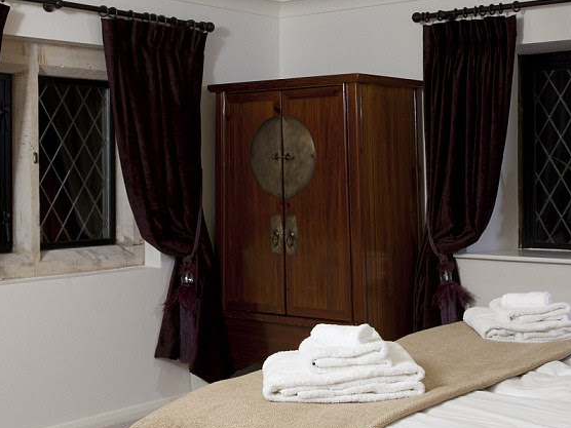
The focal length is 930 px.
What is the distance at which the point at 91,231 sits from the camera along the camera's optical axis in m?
4.94

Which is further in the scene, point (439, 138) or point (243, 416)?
point (439, 138)

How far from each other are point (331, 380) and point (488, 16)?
2.89 m

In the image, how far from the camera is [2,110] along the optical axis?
451 centimetres

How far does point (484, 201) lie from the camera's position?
4613 millimetres

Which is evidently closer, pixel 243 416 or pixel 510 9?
pixel 243 416

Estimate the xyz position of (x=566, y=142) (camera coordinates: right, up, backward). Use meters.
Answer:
(1.52, 0.39, -4.93)

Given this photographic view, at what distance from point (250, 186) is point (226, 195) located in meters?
0.17

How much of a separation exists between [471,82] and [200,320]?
6.16ft

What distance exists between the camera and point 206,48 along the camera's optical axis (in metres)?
5.21

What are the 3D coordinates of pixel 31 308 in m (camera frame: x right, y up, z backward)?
(-1.17, -0.44, -4.41)

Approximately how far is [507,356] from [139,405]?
8.40 feet

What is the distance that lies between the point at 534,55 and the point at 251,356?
89.0 inches

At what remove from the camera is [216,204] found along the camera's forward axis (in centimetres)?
516

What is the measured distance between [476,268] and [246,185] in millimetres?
1293

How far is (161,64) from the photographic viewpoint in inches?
190

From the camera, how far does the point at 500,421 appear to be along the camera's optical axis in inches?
85.7

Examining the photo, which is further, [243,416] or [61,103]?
[61,103]

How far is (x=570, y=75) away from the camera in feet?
16.1

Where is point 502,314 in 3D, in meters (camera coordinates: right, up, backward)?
(0.75, -0.35, -3.17)

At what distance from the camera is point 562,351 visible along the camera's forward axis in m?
2.85
